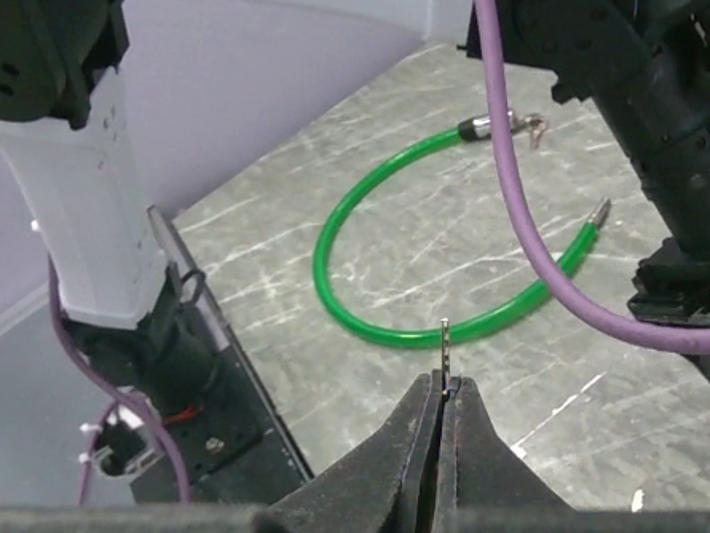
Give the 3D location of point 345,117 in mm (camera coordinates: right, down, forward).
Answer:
(-7, -174, 834)

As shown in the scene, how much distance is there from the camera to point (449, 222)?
648mm

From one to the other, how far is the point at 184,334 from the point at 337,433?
154 mm

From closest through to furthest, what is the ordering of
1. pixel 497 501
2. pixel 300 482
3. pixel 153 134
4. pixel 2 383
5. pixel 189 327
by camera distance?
1. pixel 497 501
2. pixel 300 482
3. pixel 189 327
4. pixel 2 383
5. pixel 153 134

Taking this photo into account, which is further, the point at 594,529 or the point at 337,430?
the point at 337,430

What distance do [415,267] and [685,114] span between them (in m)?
0.361

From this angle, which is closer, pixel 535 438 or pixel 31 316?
pixel 535 438

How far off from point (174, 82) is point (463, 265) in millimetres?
401

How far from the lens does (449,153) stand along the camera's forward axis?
0.712 metres

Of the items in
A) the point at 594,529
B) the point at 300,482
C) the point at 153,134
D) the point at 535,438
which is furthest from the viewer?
the point at 153,134

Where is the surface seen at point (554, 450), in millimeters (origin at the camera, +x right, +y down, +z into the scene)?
(139, 129, 462)

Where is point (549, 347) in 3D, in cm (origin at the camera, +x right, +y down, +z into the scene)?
(15.0, 6.2, 51.5)

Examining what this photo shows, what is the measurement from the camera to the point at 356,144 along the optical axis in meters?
0.789

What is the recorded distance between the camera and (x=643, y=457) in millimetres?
430

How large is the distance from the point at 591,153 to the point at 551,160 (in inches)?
1.49

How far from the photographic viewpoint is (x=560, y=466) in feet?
1.485

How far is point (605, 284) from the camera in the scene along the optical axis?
52.8 cm

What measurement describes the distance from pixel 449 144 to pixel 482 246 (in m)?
0.152

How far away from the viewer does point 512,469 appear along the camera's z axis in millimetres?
88

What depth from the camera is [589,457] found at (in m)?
0.447

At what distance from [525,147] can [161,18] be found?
1.305 ft

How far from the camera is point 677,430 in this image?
0.431 meters

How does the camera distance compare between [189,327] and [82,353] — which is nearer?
[82,353]
